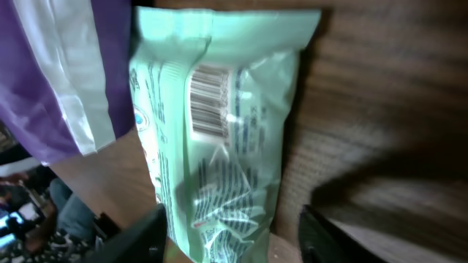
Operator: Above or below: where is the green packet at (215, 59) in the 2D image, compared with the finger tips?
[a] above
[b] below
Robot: a
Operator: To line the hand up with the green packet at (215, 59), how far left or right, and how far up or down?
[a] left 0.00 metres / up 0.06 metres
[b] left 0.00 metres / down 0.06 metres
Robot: a
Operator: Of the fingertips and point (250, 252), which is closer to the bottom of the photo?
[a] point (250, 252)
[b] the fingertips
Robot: a
